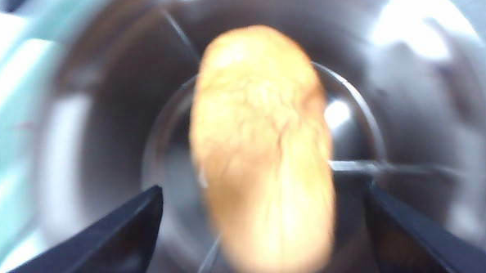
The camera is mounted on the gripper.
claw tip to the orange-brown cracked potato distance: 1.5 centimeters.
